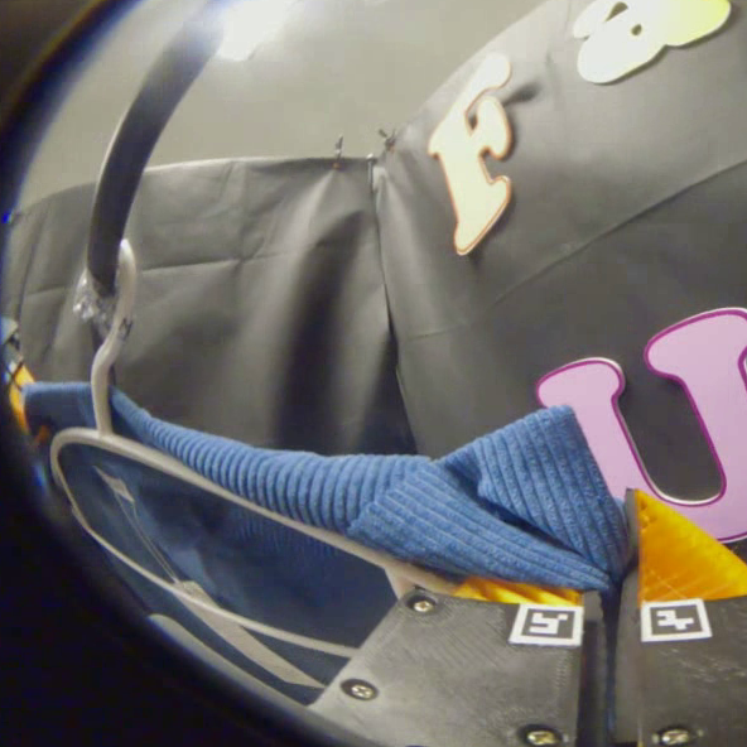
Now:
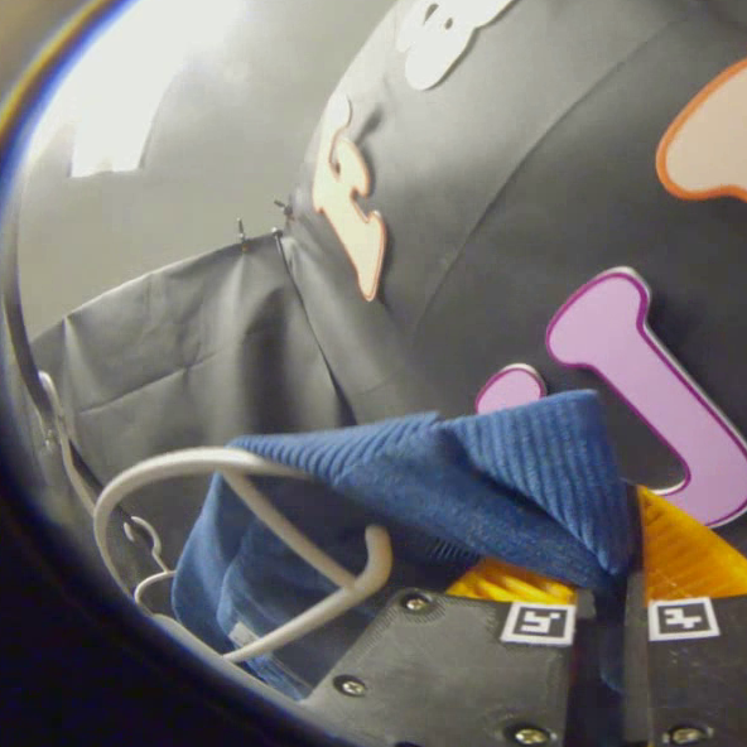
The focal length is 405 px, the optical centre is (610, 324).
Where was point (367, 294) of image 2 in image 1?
[461, 248]
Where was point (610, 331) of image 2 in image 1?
[711, 356]
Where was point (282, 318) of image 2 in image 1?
[354, 241]
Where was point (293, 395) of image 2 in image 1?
[343, 316]
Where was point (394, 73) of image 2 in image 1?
[562, 54]
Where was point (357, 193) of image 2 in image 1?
[489, 153]
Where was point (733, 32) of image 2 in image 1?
out of view
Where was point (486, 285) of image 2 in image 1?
[605, 283]
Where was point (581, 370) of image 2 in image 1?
[668, 380]
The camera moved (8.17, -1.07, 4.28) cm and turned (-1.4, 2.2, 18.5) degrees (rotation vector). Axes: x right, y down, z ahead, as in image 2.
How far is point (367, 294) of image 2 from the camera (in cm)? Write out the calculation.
In image 1: (461, 248)
Lens distortion: too large to triangulate
Depth ≈ 52.3 cm
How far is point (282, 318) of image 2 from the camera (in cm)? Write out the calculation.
In image 1: (354, 241)
Lens distortion: too large to triangulate
Depth ≈ 64.1 cm
